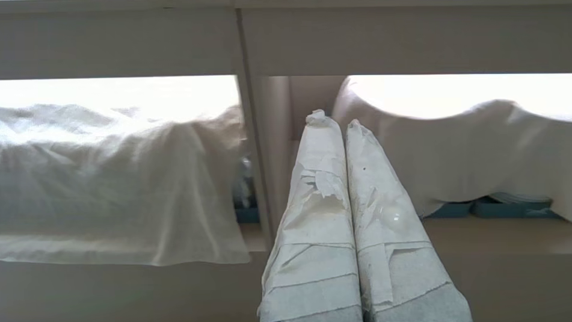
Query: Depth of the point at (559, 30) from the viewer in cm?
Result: The camera is 43.1 centimeters from the point at (559, 30).
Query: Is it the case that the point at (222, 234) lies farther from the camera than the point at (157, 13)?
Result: Yes
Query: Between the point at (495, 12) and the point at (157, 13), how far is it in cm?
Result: ~38.5 centimeters
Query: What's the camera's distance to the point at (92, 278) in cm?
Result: Approximately 87.2 centimeters.
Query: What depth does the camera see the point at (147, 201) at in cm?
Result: About 78.8 centimeters from the camera.
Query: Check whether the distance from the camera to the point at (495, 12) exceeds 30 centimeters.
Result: Yes
